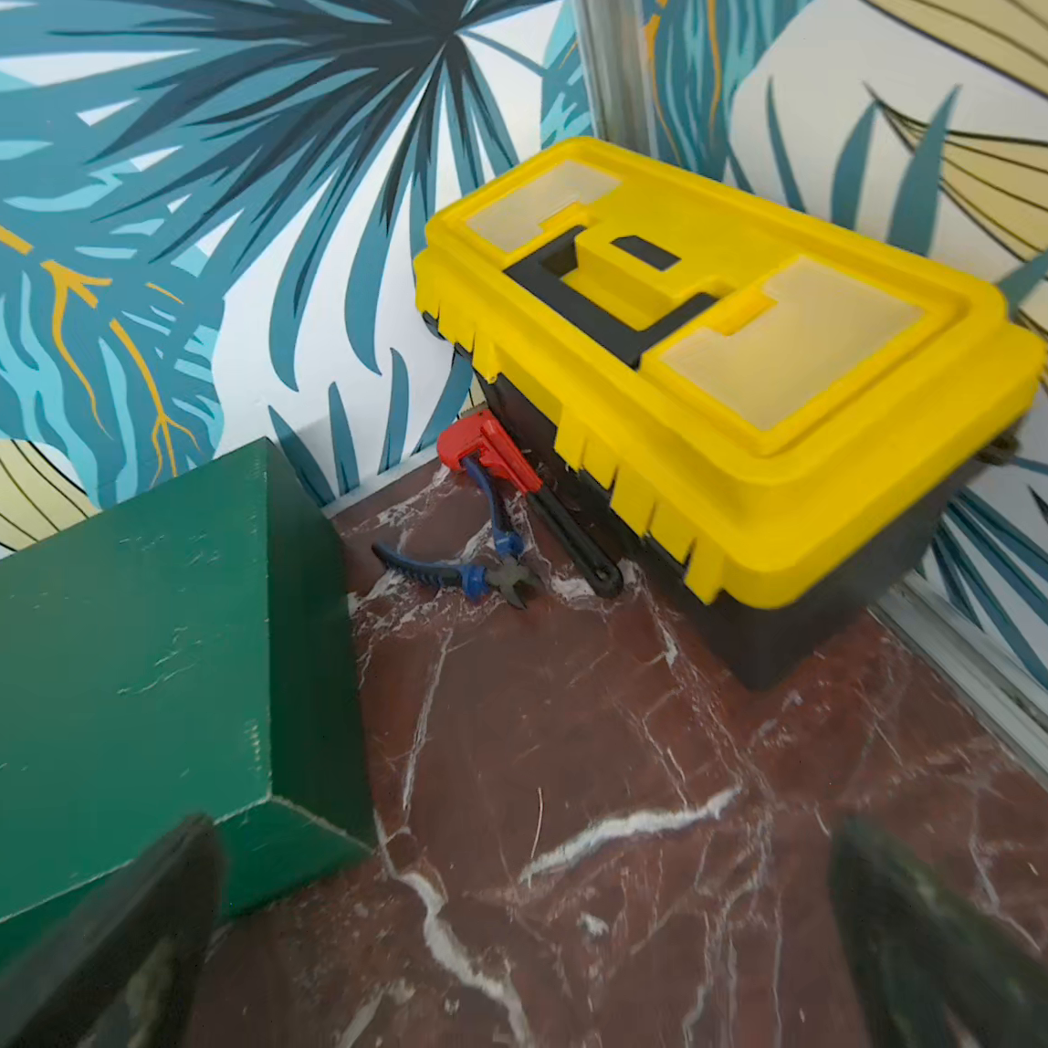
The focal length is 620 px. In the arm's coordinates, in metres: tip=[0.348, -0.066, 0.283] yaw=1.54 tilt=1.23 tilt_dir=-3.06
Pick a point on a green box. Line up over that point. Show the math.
Green box: pixel (125, 685)
Where the gripper would land: (684, 1019)
Offset right in the image ~ -0.277 m
Offset up in the image ~ 0.131 m
Image right, in the arm's axes = (cos(yaw), sin(yaw)) = (cos(1.54), sin(1.54)) = (0.031, 1.000)
Image up, in the arm's axes = (-sin(yaw), cos(yaw)) = (-1.000, 0.031)
Move = offset right * image right + offset up * image up = -0.277 * (0.031, 1.000) + 0.131 * (-1.000, 0.031) = (-0.140, -0.273) m
Target = tip + move = (0.348, -0.066) + (-0.140, -0.273) = (0.208, -0.339) m
Distance to move = sqrt((-0.140)**2 + (-0.273)**2) = 0.307 m
Already lined up (within 0.02 m)? 0.307 >= 0.02, so no
